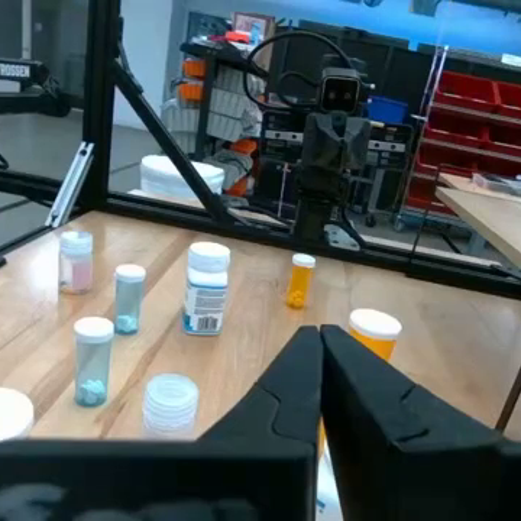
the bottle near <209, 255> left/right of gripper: left
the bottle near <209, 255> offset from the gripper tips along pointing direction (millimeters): 315
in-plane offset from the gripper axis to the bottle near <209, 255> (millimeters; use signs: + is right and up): (-69, -91)
